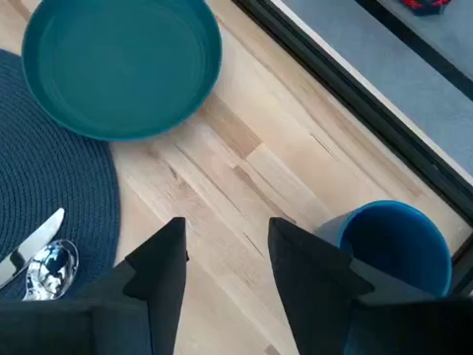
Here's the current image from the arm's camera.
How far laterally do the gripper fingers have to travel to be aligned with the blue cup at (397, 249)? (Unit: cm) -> 15.3cm right.
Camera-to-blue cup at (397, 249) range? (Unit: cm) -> 26.4cm.
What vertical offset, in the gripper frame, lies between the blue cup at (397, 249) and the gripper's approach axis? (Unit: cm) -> 9.2cm down.
